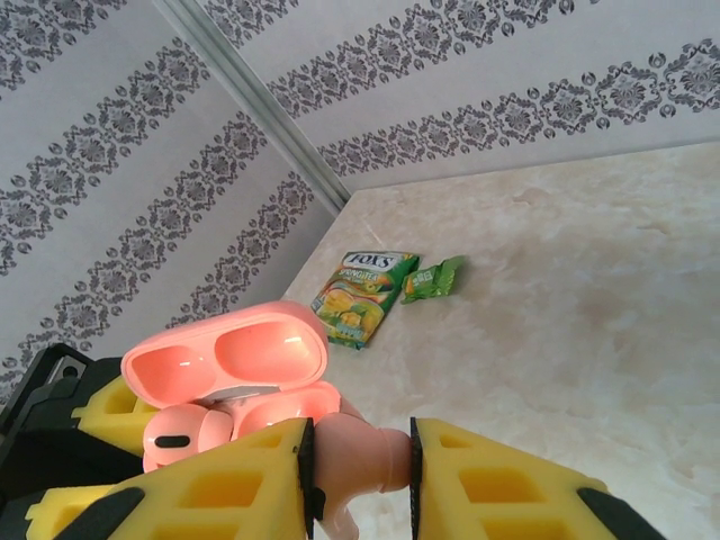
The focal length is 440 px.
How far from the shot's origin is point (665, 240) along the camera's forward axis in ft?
1.287

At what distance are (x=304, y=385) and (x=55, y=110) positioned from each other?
63.3 centimetres

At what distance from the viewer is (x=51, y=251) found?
565 mm

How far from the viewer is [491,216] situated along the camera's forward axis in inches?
21.82

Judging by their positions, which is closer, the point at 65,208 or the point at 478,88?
the point at 478,88

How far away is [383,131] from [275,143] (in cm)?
21.1

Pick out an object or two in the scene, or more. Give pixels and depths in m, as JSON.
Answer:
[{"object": "candy packet", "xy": [362, 295], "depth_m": 0.568}, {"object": "green sachet", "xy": [433, 279], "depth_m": 0.511}]

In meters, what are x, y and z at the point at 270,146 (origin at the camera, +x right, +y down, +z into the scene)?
(-0.156, -0.222, 0.768)

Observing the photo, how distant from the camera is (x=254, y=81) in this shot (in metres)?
0.715

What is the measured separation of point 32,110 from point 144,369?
598 mm

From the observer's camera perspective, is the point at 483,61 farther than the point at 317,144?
No

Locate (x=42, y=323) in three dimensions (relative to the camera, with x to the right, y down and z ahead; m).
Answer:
(-0.409, 0.063, 0.563)

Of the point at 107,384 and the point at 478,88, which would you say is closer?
the point at 107,384

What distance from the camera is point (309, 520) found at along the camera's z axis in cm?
8.3

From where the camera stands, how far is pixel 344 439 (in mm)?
87

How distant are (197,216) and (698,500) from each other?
66.6 cm

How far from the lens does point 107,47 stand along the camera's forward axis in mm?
595

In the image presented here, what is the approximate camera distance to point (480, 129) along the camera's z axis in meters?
0.571
